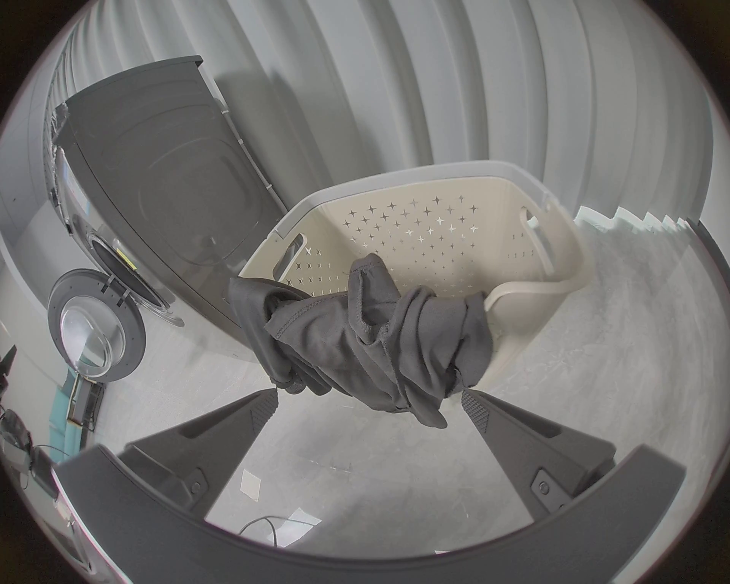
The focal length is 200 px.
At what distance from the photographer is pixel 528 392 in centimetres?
30.8

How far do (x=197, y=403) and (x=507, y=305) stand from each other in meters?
0.98

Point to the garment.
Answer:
[381,342]

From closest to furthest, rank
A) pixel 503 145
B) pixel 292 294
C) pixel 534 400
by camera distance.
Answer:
pixel 292 294
pixel 534 400
pixel 503 145

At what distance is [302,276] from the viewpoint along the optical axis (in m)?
0.35

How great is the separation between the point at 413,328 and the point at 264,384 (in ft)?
1.93

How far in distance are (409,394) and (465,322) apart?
0.10 metres

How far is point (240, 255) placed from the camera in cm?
42.3

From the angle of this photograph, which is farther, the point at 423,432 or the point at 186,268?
the point at 423,432

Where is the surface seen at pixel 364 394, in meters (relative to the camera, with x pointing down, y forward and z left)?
(0.151, 0.269, 0.002)

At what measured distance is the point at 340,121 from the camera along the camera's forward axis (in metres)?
0.48

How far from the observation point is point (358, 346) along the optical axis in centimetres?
16.8

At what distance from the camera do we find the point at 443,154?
19.92 inches

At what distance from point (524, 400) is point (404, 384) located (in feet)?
1.11

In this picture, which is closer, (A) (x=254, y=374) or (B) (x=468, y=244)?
(B) (x=468, y=244)

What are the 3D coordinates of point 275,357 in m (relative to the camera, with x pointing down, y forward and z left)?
(0.081, 0.221, 0.111)

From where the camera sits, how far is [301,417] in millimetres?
438

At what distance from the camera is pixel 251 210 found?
17.85 inches
